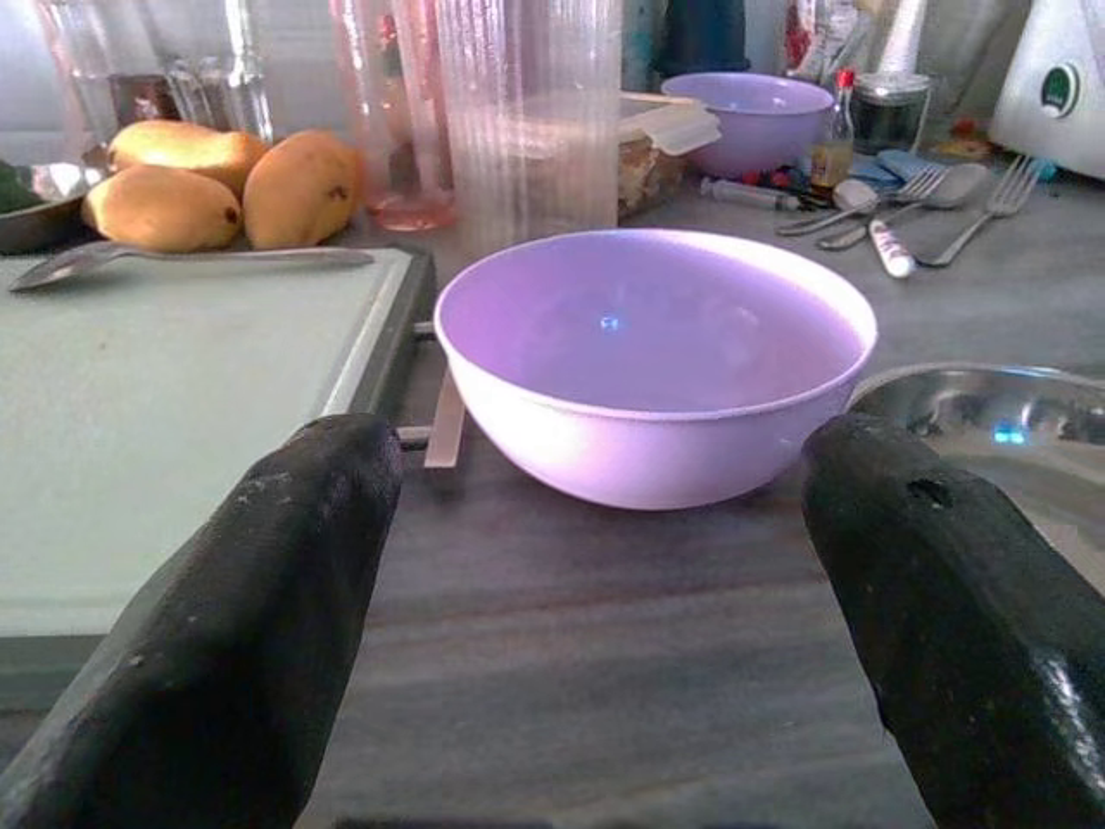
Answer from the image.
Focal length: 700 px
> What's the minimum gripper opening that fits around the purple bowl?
11.3 cm.
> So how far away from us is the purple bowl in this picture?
26.8 cm.
